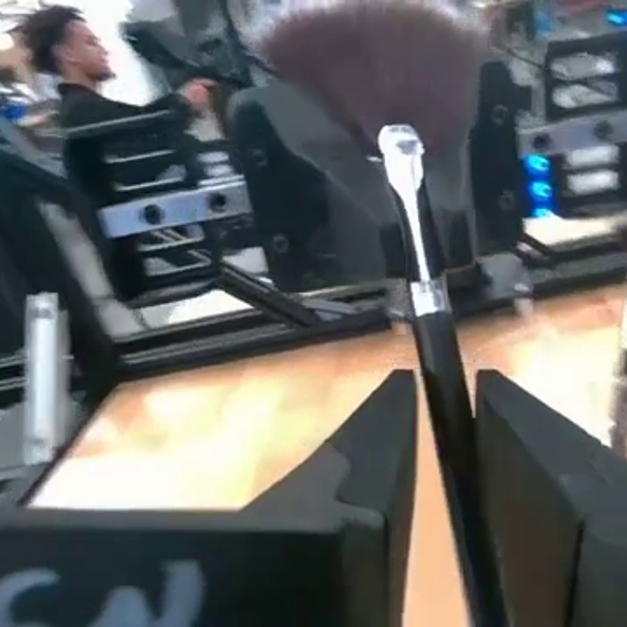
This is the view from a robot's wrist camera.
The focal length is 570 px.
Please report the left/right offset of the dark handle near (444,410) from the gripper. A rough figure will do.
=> 1mm to the left
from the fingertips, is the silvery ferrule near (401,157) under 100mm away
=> yes
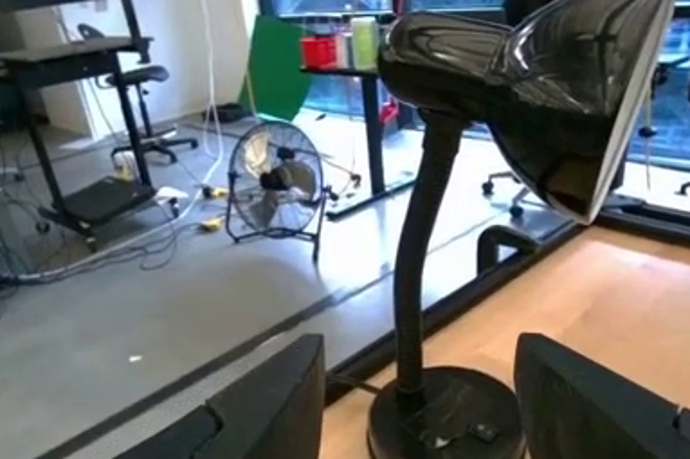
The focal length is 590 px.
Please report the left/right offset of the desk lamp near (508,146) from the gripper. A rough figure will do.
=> 74mm to the right
